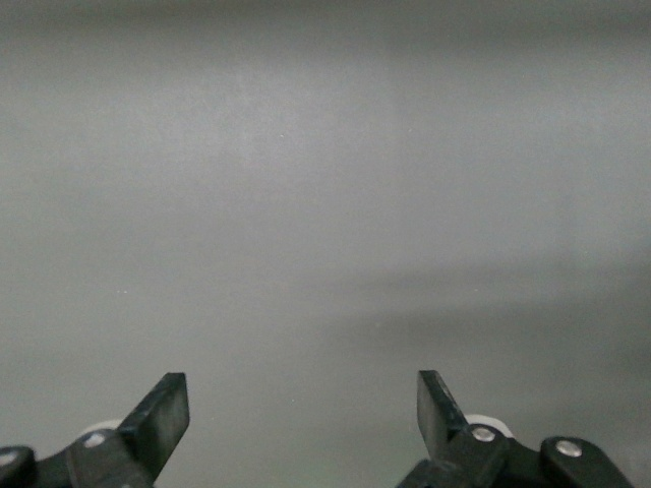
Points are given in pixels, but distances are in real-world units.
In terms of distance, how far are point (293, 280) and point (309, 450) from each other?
0.29m

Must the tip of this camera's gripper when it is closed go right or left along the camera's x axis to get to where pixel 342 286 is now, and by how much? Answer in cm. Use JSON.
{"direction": "right", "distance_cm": 3.1}

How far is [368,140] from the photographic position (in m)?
0.56

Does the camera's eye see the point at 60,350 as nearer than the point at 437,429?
No

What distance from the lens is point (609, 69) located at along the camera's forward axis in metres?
0.55

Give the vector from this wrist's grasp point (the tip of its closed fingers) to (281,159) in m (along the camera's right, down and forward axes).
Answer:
(-0.058, -0.191, 0.405)

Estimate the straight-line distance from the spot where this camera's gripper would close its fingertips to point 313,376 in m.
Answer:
0.48

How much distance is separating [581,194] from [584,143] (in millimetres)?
72

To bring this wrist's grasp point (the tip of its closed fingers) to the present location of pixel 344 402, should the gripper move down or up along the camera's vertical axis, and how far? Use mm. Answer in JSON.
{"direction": "down", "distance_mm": 183}

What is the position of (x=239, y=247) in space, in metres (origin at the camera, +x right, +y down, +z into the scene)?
(-0.133, -0.001, 0.590)

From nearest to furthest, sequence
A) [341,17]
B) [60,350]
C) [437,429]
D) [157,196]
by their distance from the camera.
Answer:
1. [437,429]
2. [341,17]
3. [157,196]
4. [60,350]

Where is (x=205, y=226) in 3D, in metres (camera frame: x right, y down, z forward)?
(-0.182, -0.033, 0.586)

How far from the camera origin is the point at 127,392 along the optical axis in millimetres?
628

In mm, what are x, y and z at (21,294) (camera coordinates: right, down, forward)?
(-475, 71, 605)

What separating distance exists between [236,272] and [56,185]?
29.5 cm

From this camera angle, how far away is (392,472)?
64.5 cm

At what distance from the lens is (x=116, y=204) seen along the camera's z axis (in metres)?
0.58

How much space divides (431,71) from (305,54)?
0.583 feet

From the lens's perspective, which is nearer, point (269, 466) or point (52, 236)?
point (52, 236)

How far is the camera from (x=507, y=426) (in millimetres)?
628

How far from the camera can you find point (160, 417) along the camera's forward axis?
12.8 cm

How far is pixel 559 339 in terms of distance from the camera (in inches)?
23.90

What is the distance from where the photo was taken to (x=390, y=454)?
25.20 inches

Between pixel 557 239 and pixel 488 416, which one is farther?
pixel 488 416

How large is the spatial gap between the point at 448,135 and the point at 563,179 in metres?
0.18

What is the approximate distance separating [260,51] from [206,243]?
0.28 metres

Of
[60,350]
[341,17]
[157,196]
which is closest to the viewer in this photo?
[341,17]
